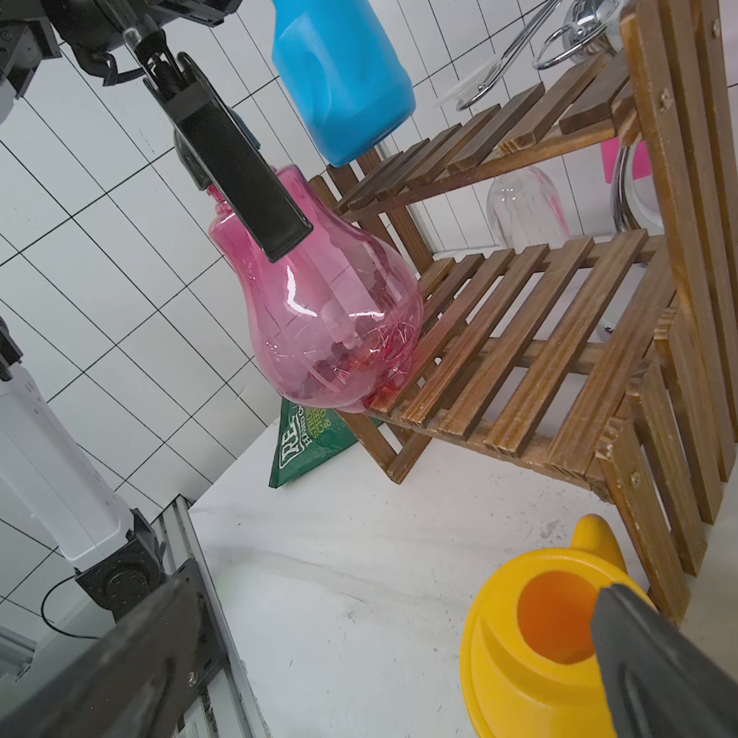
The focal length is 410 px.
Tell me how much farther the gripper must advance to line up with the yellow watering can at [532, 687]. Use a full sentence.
The approach depth from the fingertips to the yellow watering can at [532, 687] is about 0.039 metres.

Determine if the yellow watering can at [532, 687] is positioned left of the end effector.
no

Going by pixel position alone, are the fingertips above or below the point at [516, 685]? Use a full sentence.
In the frame, the fingertips are above the point at [516, 685].

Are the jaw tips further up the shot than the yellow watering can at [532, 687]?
Yes.

